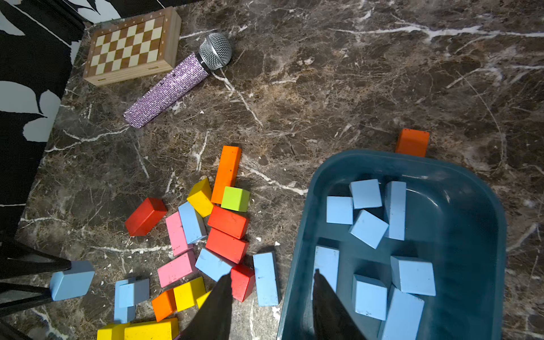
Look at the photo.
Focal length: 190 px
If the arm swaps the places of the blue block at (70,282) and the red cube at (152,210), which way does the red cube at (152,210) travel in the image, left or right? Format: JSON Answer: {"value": "left"}
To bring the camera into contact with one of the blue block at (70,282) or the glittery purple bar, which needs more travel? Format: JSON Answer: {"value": "the glittery purple bar"}
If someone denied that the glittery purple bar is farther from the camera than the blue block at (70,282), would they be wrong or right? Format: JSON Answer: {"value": "wrong"}
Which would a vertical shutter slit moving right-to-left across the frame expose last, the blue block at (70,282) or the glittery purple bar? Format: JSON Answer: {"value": "the blue block"}
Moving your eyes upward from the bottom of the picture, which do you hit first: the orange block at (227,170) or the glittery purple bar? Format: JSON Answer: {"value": "the orange block"}
